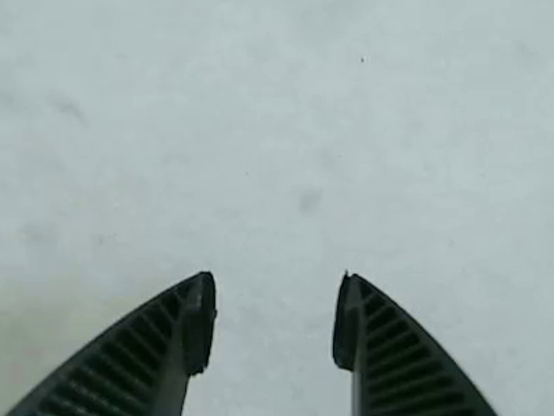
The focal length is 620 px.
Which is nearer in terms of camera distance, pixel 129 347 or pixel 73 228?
pixel 129 347

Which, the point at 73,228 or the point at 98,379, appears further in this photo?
the point at 73,228

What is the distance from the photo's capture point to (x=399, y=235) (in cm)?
22.7

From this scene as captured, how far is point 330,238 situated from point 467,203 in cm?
5.4

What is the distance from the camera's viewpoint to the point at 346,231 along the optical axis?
0.223 metres

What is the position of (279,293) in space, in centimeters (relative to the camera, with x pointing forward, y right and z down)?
(21.5, 0.1, 3.0)

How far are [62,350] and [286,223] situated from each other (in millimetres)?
86

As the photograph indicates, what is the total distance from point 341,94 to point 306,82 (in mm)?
14

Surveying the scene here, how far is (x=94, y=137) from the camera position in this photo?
211mm

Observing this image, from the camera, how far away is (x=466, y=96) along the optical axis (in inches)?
9.44

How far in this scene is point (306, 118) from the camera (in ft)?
0.742

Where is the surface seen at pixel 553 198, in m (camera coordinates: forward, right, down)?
(0.240, 0.105, -0.004)

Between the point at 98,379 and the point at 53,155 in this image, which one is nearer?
the point at 98,379

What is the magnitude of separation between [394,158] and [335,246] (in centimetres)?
4.0

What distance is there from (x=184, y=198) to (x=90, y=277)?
0.041m

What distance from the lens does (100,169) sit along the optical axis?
210 mm

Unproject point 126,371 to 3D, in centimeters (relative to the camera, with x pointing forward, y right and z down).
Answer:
(10.4, -2.5, 2.8)

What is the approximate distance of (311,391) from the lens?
0.696ft

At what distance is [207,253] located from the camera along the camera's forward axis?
0.697ft

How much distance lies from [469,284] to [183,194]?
4.28 inches

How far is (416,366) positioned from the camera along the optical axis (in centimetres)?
10.5
